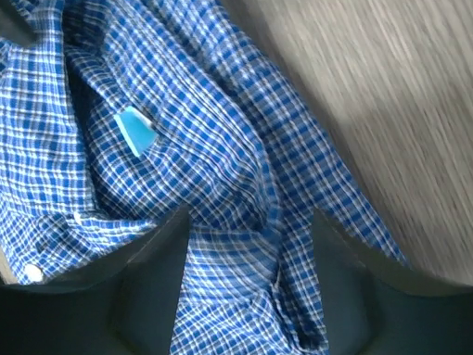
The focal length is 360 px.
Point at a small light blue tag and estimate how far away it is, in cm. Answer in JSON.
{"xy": [137, 131], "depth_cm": 17.3}
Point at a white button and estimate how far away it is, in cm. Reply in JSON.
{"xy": [34, 272], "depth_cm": 21.8}
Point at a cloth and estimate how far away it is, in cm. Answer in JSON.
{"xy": [137, 33], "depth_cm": 17.0}
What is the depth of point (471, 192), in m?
0.15
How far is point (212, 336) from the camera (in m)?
0.18
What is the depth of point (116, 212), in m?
0.19
